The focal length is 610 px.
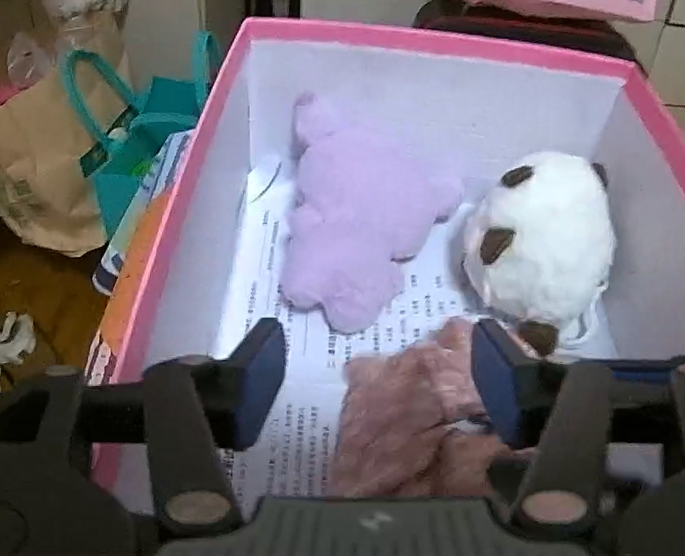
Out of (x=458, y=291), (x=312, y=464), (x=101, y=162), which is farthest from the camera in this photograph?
(x=101, y=162)

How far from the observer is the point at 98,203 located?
2.820 ft

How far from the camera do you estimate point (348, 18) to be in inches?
37.92

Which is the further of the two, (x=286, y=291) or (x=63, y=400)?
(x=286, y=291)

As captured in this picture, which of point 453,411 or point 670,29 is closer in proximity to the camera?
point 453,411

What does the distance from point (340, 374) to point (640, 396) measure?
19.5 centimetres

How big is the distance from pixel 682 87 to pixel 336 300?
115.1 centimetres

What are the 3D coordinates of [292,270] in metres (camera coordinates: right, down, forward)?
(-0.023, -0.003, 0.283)

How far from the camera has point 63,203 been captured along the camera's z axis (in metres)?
0.914

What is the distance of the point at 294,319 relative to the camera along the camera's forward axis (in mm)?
299

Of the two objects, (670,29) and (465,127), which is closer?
(465,127)

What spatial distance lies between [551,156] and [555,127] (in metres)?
0.040

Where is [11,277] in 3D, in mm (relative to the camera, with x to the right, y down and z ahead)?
(-680, 19, 1121)

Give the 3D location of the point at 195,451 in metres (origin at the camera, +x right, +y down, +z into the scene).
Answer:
(-0.020, 0.024, 0.078)

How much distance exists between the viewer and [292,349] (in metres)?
0.288

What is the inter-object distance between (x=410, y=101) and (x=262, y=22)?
8.8 centimetres

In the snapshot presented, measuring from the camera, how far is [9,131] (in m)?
0.802

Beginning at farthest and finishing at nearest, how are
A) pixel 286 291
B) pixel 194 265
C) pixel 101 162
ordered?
pixel 101 162 > pixel 286 291 > pixel 194 265

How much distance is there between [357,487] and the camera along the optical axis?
23.2 centimetres

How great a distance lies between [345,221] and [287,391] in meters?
0.086

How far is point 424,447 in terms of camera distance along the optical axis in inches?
8.97

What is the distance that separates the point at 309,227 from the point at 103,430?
0.655 feet

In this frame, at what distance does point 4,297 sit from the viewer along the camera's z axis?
109.2cm
